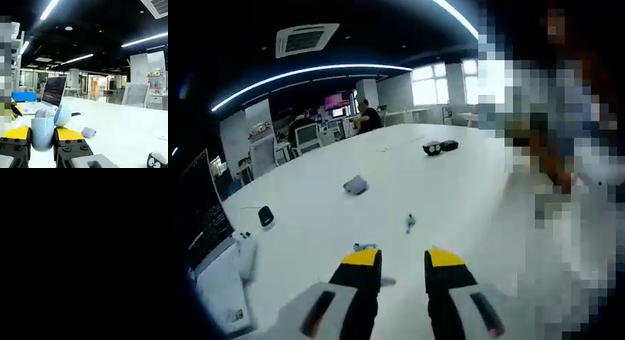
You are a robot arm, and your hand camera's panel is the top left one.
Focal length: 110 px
Q: How far into the scene is the open case seen at <43, 132>, counting from the camera in meters? A rough figure will do.
A: Approximately 0.1 m.
Q: i need the depth for point <30, 11>
Answer in meters. A rough figure will do.
A: Approximately 2.3 m.
Q: Do you think point <44, 64> or point <93, 7> is closer to the camera?
A: Point <93, 7>.
Q: Point <48, 23> — depth in meters? A rough figure will do.
A: Approximately 2.9 m.
